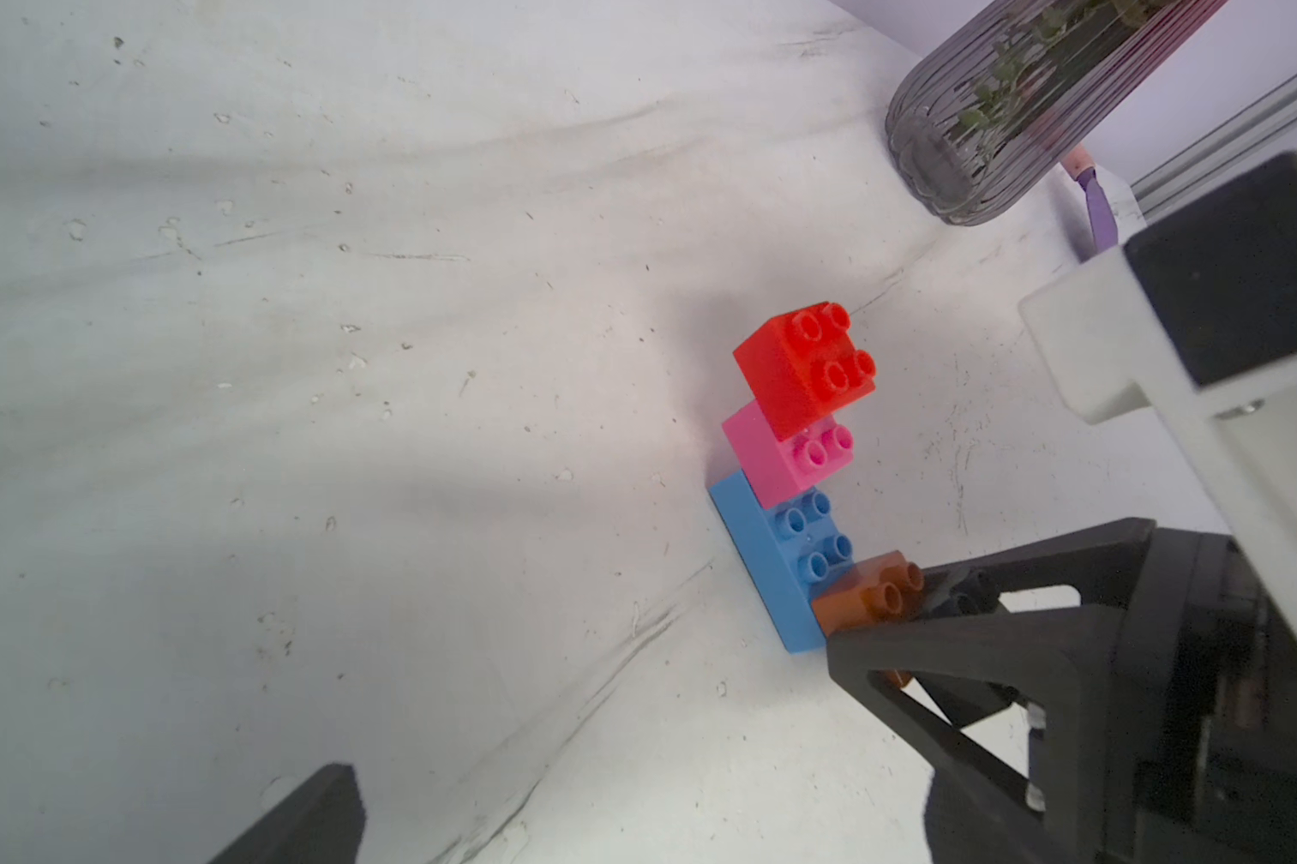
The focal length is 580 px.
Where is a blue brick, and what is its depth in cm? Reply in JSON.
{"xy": [794, 548], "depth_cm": 20.0}
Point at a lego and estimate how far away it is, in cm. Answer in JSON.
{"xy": [805, 369], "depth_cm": 17.6}
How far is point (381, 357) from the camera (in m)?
0.173
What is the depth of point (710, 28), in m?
0.319
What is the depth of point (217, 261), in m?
0.159
